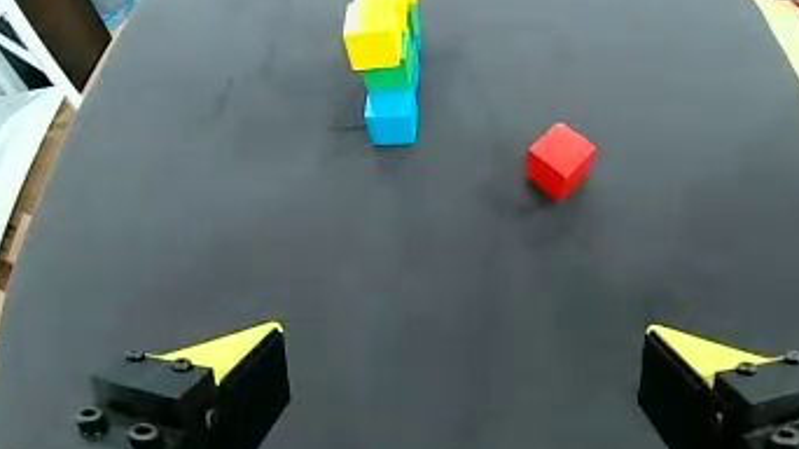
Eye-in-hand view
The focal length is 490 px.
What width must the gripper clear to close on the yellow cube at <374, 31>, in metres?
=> 0.03
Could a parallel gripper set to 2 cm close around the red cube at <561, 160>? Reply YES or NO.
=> NO
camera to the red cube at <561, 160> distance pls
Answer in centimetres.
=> 29
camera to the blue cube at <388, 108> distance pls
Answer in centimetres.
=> 32
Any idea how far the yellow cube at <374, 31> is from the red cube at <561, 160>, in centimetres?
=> 13
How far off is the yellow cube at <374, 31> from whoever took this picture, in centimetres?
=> 28
